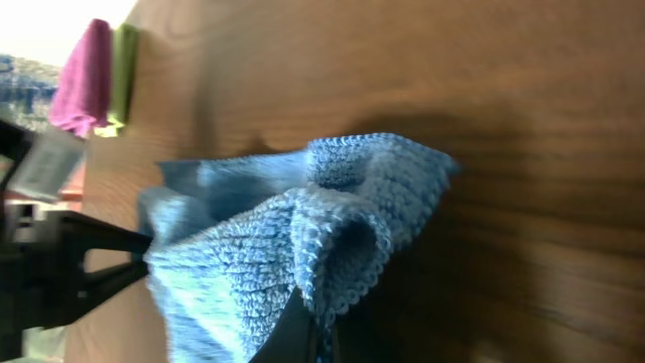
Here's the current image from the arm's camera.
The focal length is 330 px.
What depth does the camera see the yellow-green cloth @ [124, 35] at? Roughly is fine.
About 45 cm

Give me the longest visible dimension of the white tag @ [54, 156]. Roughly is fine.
About 4 cm

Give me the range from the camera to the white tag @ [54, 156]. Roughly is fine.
About 19 cm

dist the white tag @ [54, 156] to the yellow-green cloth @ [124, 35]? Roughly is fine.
About 34 cm

